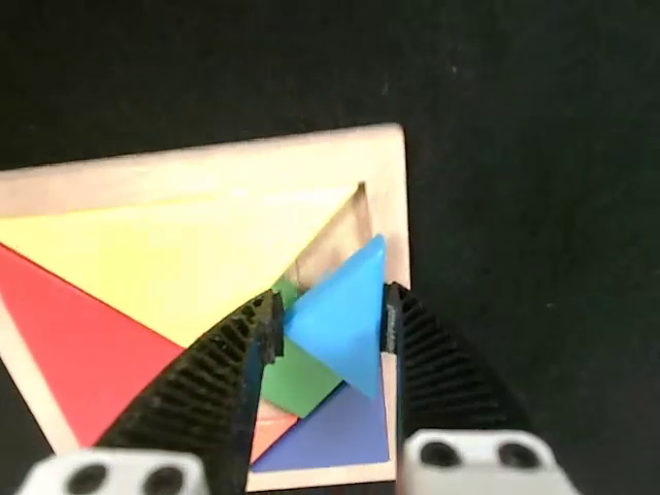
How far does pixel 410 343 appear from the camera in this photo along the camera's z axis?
0.344 ft

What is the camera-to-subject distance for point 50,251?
12.2 cm

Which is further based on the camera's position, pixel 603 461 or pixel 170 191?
pixel 603 461

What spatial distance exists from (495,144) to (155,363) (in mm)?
114

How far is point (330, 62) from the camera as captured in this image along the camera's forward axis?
0.365 ft

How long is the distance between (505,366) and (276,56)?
120 millimetres

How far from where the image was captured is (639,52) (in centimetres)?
11.2

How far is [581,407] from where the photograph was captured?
0.165 m

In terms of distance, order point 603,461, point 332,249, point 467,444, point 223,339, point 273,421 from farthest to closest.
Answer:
point 603,461 → point 273,421 → point 332,249 → point 223,339 → point 467,444

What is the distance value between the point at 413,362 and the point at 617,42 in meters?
0.090

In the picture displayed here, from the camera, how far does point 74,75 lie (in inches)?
4.35

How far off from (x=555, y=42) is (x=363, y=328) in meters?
0.083

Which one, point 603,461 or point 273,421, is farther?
point 603,461

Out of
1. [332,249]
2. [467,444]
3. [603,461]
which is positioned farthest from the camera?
[603,461]

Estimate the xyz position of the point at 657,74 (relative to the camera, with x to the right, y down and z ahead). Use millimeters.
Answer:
(82, -41, 115)

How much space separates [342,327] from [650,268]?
0.096m

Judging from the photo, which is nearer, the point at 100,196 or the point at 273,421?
the point at 100,196

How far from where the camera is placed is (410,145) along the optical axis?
12.1 cm

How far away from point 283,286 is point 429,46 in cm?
7.1

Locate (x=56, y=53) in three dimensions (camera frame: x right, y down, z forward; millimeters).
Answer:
(-62, -43, 108)

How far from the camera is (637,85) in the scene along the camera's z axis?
0.116 m

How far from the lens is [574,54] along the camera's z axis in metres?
0.112

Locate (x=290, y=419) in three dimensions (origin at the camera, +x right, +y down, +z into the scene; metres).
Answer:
(-0.011, 0.057, 0.150)
